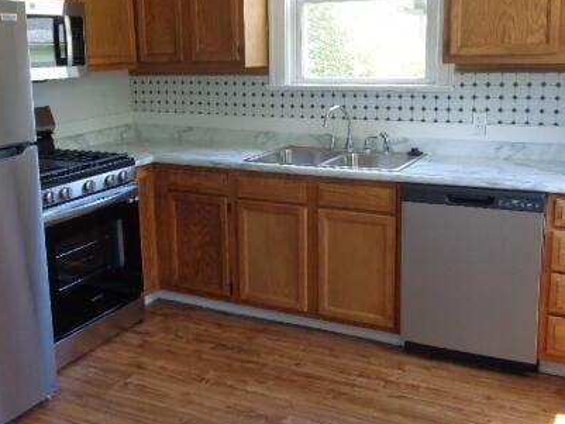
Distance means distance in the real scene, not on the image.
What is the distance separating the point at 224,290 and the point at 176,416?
1050mm

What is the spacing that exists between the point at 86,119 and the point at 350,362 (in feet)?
7.04

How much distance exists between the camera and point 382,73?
3.72m

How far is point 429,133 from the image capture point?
142 inches

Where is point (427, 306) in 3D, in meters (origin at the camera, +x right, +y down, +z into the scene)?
(0.67, 0.43, 3.17)

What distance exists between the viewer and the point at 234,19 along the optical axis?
11.9 ft

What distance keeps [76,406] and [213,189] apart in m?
1.31

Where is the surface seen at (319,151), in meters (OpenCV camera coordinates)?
(0.21, -0.35, 3.85)

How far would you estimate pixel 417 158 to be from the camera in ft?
11.6

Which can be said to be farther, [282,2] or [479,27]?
[282,2]

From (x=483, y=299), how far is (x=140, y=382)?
158 centimetres

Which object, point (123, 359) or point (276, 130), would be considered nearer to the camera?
point (123, 359)

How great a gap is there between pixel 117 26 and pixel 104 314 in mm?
1642

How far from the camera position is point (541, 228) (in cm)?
287

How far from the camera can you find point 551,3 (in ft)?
9.54

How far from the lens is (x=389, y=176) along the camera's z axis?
3124mm

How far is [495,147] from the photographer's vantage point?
137 inches

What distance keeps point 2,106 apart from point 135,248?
4.10 ft

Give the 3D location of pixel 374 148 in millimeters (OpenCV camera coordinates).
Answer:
(508, -356, 3753)

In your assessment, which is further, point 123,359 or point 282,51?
point 282,51

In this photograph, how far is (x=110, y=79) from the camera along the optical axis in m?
4.20
